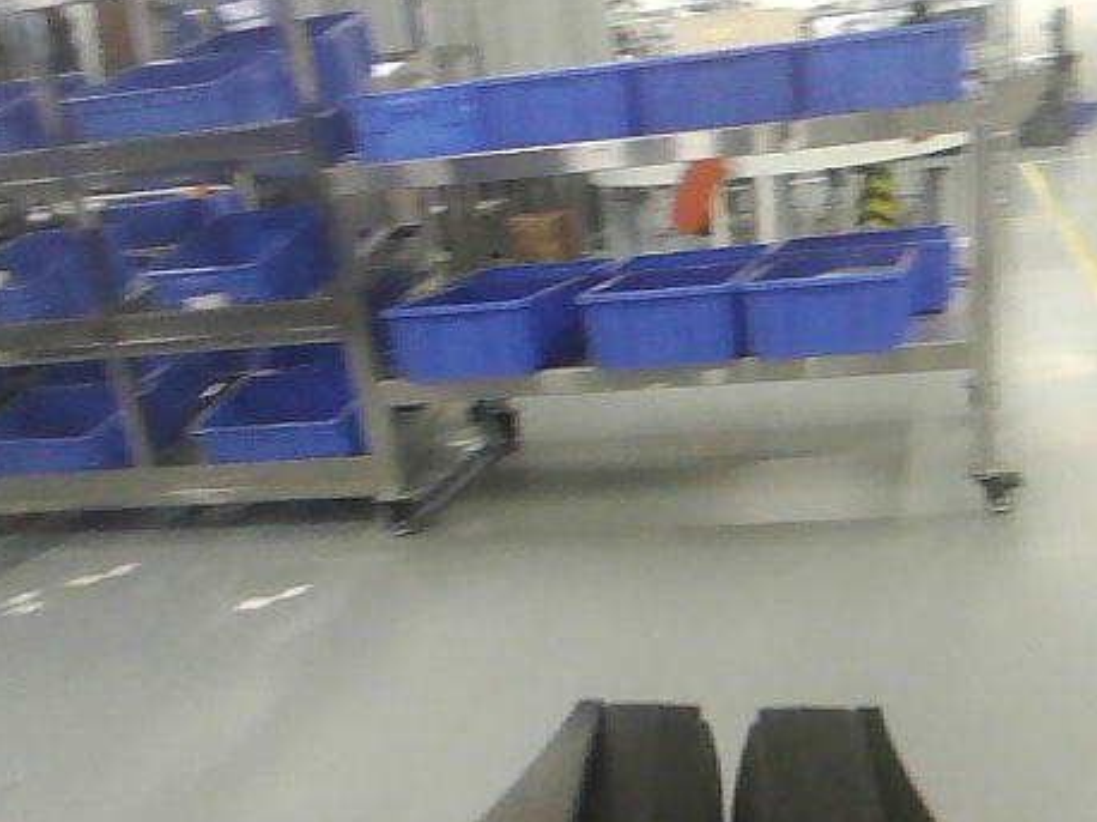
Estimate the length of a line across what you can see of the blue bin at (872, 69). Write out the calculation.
True size ≈ 33.6 cm
Opposite edges: (800, 78), (965, 59)
Size in the image = √((965 - 800)² + (78 - 59)²) = 166 px
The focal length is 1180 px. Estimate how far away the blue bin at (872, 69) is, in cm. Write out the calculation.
Distance from the camera = focal length × true size / size in the image = 1180 × 33.6 / 166 = 238.8 cm
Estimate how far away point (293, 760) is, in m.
1.980
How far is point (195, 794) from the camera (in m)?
1.918
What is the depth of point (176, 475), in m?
3.012
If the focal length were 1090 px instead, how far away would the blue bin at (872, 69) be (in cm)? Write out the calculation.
Distance from the camera = focal length × true size / size in the image = 1090 × 33.6 / 166 = 220.6 cm
